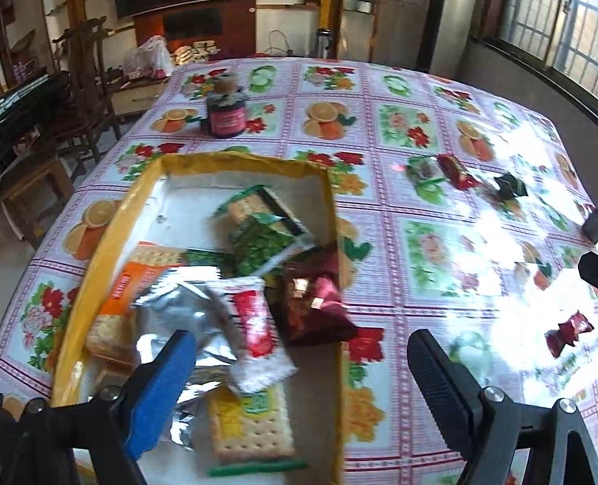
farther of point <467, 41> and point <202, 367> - point <467, 41>
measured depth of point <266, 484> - 0.13 meters
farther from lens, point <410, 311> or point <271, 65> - point <271, 65>
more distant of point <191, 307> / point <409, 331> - point <409, 331>
